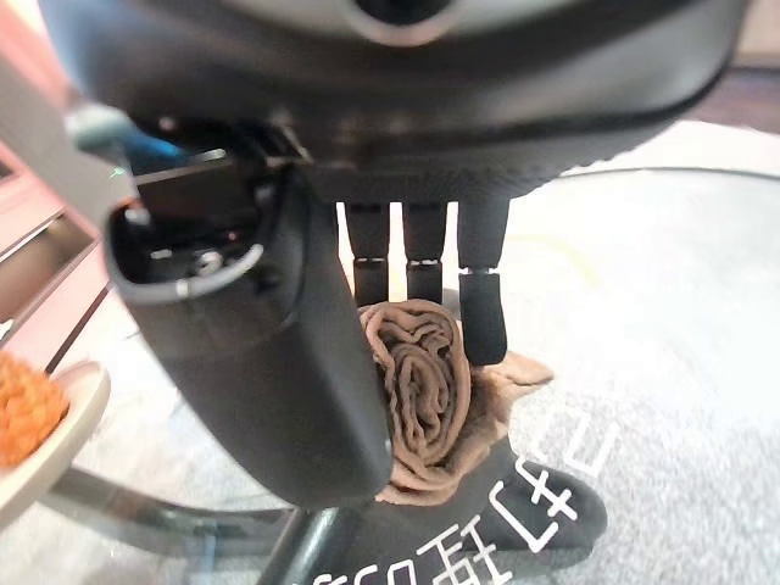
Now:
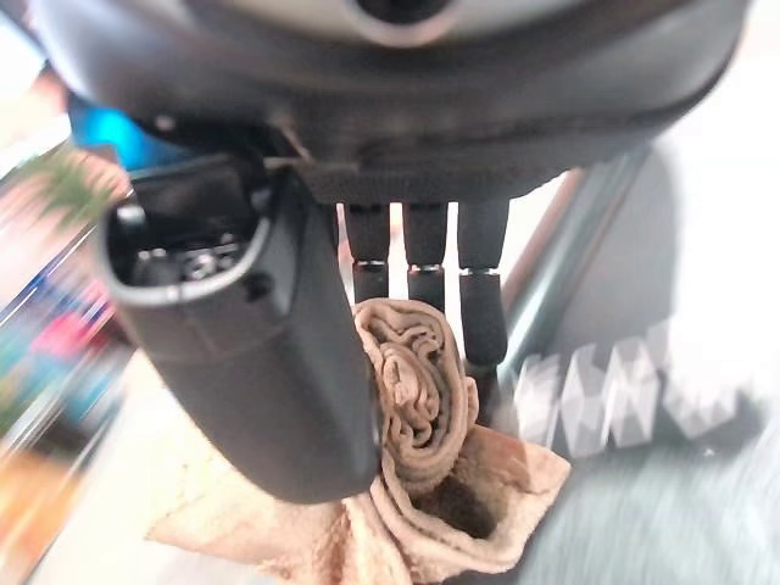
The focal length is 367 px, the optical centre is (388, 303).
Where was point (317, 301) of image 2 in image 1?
on the gripper
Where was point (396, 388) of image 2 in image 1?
moved
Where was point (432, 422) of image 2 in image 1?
moved
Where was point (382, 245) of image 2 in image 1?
on the gripper
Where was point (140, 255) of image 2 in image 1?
on the gripper
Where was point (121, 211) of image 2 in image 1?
on the gripper
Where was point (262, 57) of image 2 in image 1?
on the gripper
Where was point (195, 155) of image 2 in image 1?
on the gripper
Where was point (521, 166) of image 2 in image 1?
on the gripper
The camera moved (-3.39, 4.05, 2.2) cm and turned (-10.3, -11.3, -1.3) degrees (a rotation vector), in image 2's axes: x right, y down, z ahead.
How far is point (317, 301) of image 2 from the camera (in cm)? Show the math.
In image 1: it moves with the camera, so can't triangulate
Depth by eye ≈ 6.5 cm
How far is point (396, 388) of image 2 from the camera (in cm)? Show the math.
In image 1: it moved, so can't triangulate
Depth by eye ≈ 10.0 cm
